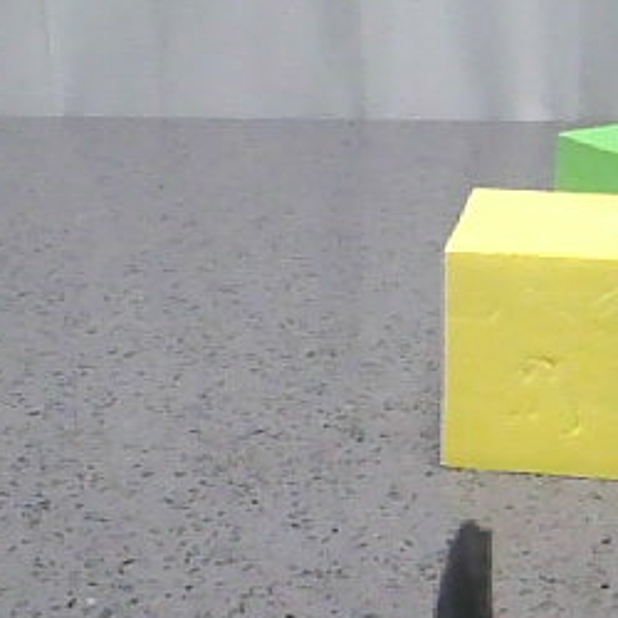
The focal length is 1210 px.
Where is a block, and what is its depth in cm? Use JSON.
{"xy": [564, 280], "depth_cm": 30.1}
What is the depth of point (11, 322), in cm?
42.6
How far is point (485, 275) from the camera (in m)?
0.30
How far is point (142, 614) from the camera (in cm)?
26.7
